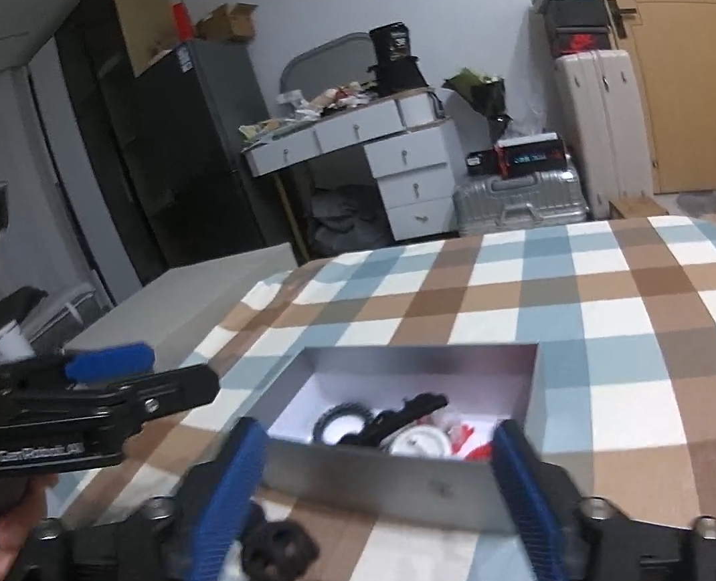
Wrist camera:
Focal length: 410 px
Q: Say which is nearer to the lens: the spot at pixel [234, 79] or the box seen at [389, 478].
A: The box seen at [389, 478].
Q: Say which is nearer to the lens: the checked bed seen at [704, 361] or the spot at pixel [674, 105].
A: The checked bed seen at [704, 361].
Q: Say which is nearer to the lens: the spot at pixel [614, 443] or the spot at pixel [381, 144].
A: The spot at pixel [614, 443].
